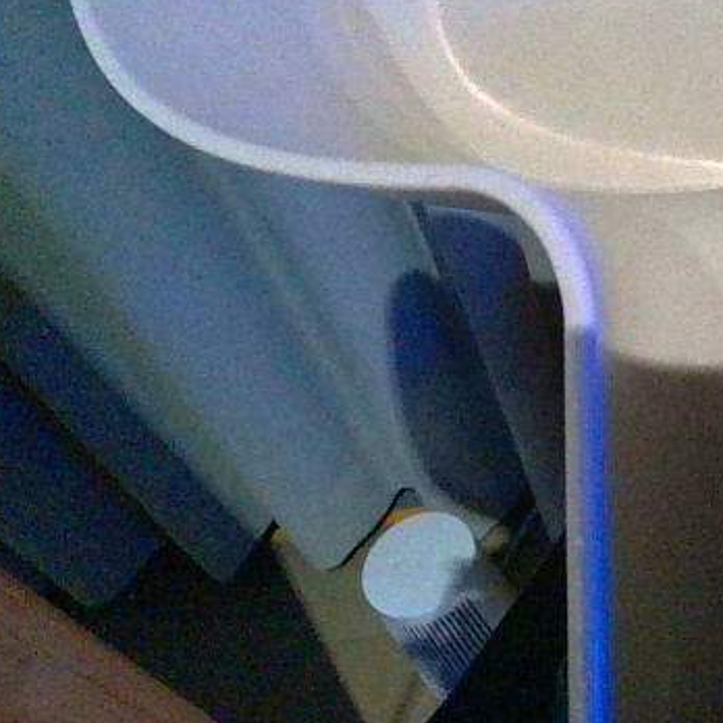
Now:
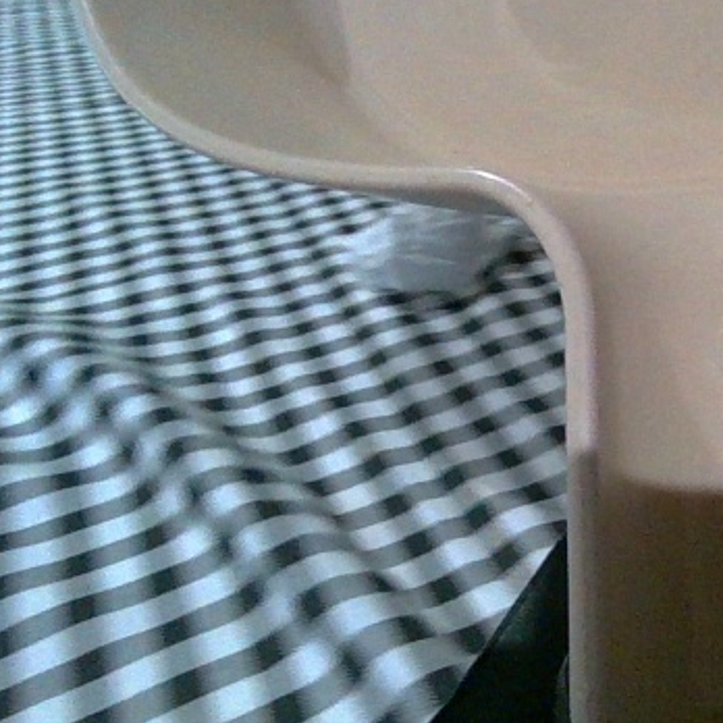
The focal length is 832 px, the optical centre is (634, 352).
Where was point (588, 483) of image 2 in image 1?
moved
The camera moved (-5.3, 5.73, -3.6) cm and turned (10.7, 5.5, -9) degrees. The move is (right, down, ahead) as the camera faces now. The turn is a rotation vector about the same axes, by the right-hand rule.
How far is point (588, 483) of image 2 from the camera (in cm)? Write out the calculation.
In image 1: it moved, so can't triangulate
Depth ≈ 7.9 cm
